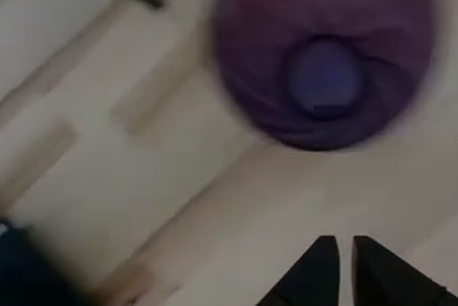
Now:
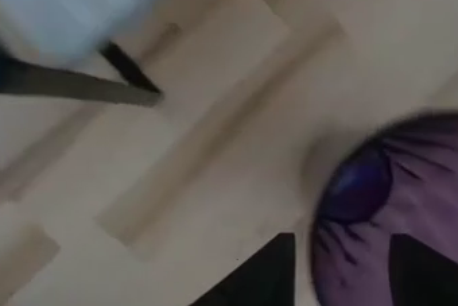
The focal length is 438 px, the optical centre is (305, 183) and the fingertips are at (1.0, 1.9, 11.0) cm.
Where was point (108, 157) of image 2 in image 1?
[122, 57]
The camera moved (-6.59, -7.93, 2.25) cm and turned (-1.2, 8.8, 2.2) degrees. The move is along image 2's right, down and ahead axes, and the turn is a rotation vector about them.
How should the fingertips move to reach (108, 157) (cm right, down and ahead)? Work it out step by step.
Match in image 1: (122, 57)
Lens distortion: small
With the camera's turn undone = (122, 57) rotated by (1.2, -8.8, -2.2) degrees = (30, 45)
Shift in y = 45 - 157 = -112 px
Pixels from centre = 45 - 183 = -138 px
Depth = (focal length × move down - pixels from centre × move ahead) / shift = (438 × (-7.93) - (-138) × 2.25) / (-112) = (-3473.34 - (-310.5)) / (-112) = -3162.84 / (-112) = 28.2 cm
Right of the camera = (x - centre x) × depth / focal length = (108 - 305) × 28.2 / 438 = -12.7 cm
Down from the camera = (y - centre y) × depth / focal length = (157 - 183) × 28.2 / 438 = -1.7 cm
Offset = (right, down, depth) - fingertips = (-12.7, -1.7, 28.2) - (1.0, 1.9, 11.0) = (-13.7, -3.6, 17.2) cm
Between the fingers? no
